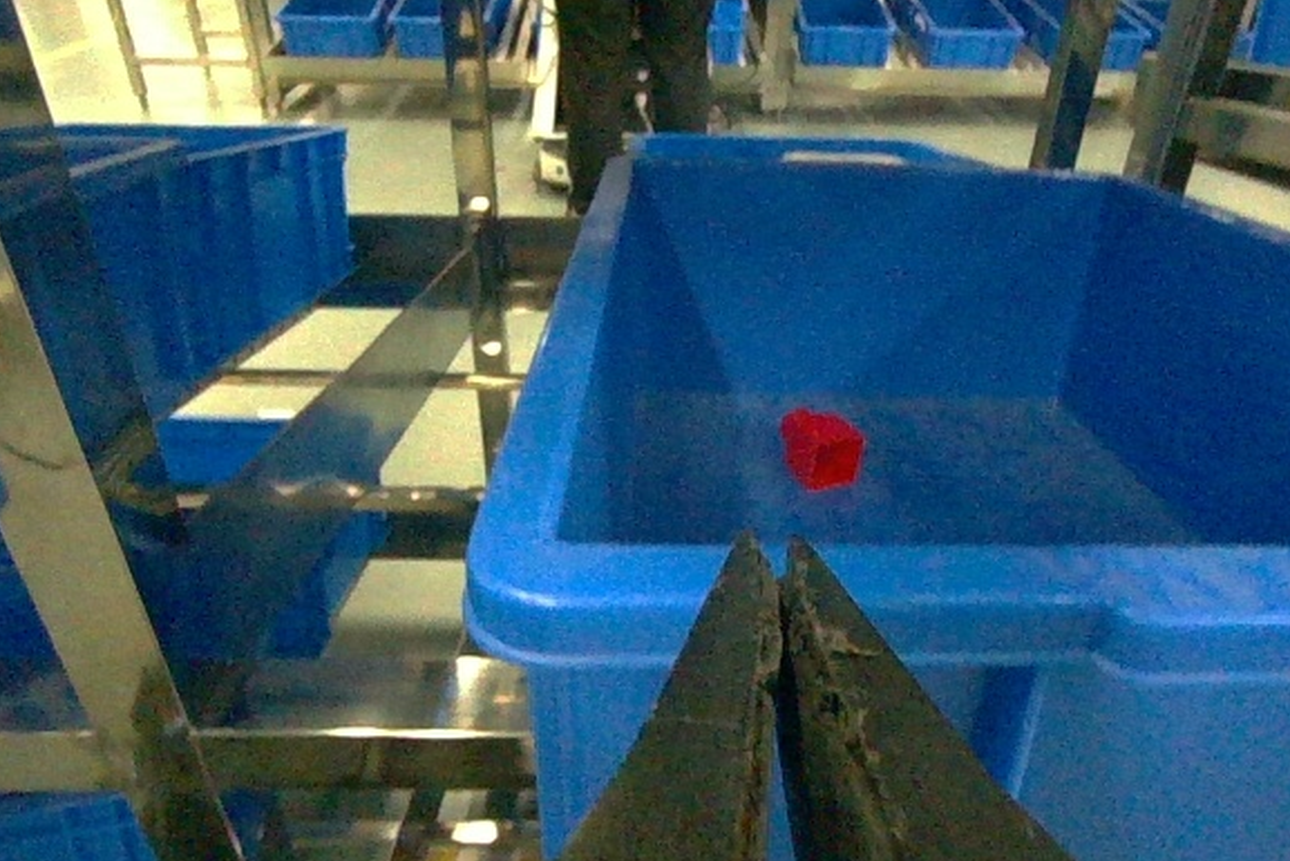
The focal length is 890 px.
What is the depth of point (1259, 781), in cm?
18.0
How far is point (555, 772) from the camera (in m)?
0.19
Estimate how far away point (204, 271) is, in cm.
65.4
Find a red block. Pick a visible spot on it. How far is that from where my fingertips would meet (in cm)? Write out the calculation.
Where the fingertips would meet: at (765, 558), depth ≈ 10.1 cm
Red block: at (821, 446), depth ≈ 51.8 cm
Ahead = object depth - fingertip depth = 51.8 - 10.1 = 41.7 cm
Right of the fingertips ≈ 7.0 cm
Down from the fingertips ≈ 2.9 cm
Total distance = √(ahead² + right² + down²) = √(41.7² + 7.0² + 2.9²) = 42.4 cm
